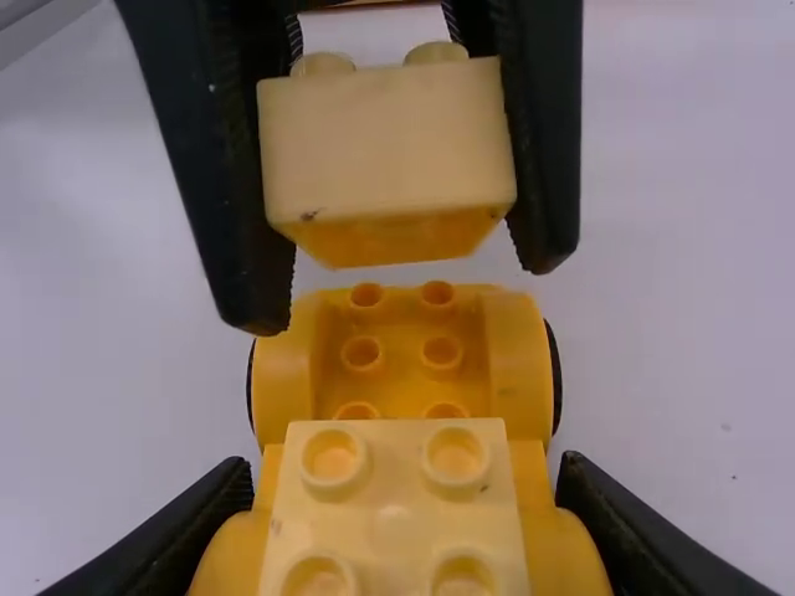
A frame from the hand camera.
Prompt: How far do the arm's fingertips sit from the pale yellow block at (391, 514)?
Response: 34 mm

